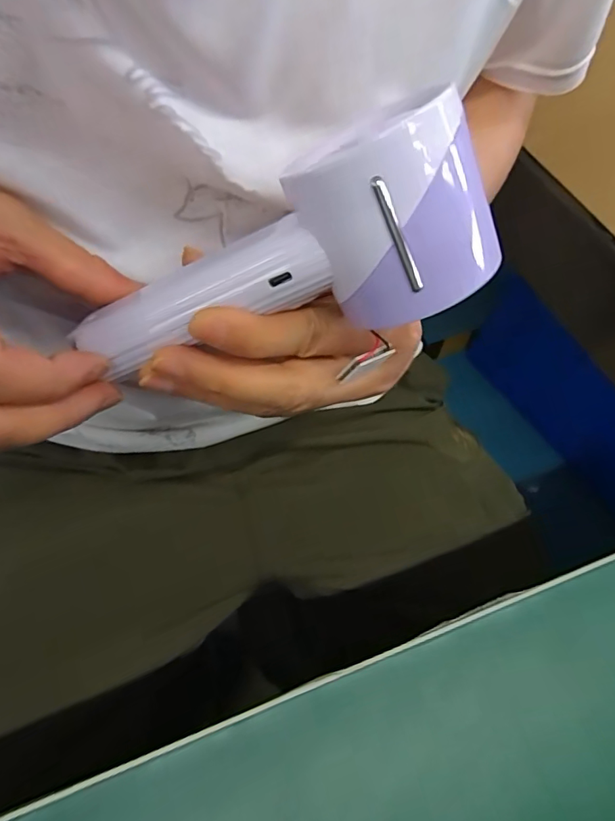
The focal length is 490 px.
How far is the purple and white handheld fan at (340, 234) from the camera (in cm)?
18.3
